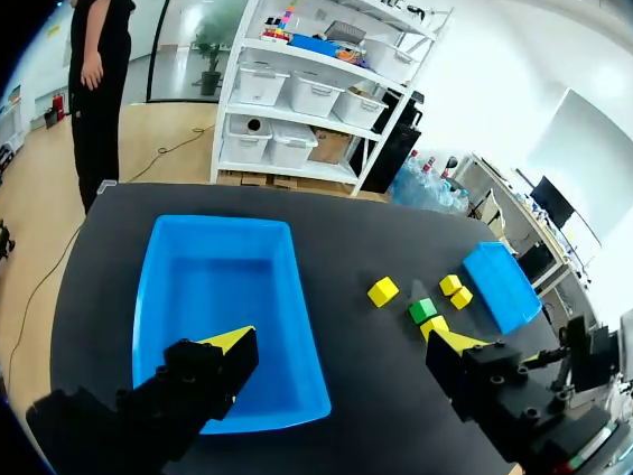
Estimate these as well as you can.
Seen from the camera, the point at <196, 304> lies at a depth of 10.0 inches.
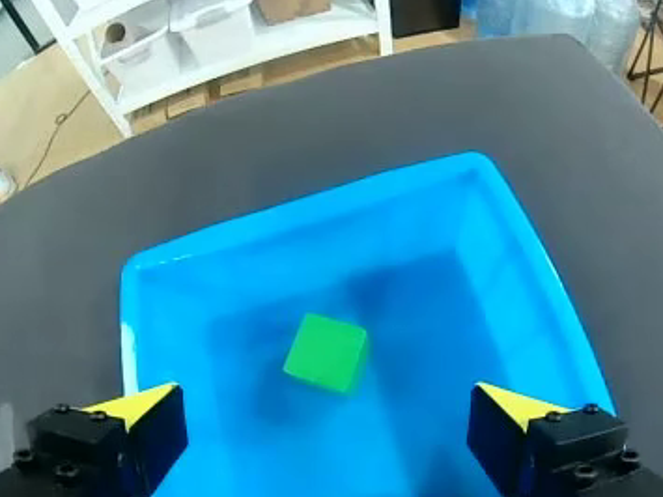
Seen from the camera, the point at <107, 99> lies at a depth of 50.0 inches.
